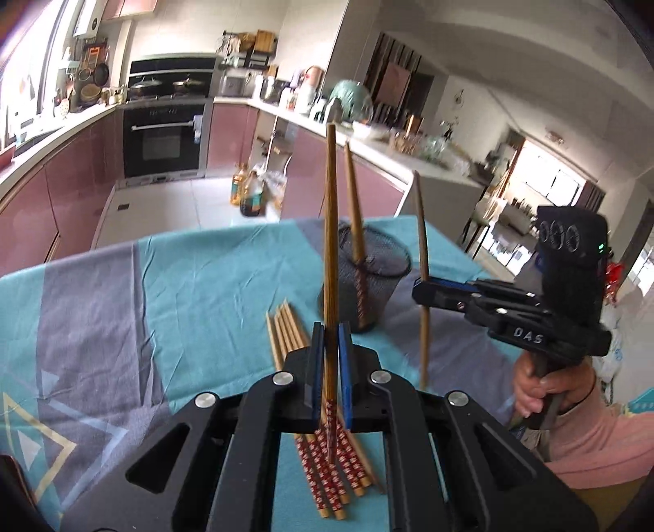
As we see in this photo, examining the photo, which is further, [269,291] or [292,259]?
[292,259]

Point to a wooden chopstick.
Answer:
(330,229)

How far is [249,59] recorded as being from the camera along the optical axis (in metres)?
1.88

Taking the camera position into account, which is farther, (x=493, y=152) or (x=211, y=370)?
(x=493, y=152)

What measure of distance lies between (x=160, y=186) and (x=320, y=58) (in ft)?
5.66

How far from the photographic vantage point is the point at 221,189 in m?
2.02

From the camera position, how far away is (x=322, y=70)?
1.37 m

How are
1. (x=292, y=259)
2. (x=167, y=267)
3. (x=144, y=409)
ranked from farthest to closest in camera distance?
(x=292, y=259), (x=167, y=267), (x=144, y=409)

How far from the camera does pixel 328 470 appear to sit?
0.16m

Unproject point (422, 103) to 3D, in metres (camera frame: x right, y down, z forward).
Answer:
(1.556, -2.671, 3.349)

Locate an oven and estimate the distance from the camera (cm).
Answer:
(163,135), 159.9 cm

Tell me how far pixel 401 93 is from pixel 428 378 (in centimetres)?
398.1

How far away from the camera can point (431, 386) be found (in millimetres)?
250

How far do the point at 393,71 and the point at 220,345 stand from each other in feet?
12.77

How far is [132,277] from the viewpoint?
0.798 feet

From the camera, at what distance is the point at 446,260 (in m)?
0.49

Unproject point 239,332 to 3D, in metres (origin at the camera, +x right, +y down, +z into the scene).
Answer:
(-0.095, 0.072, 0.248)

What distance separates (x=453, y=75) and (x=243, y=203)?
14.077 ft

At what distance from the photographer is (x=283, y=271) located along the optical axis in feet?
1.12

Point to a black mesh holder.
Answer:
[363,282]
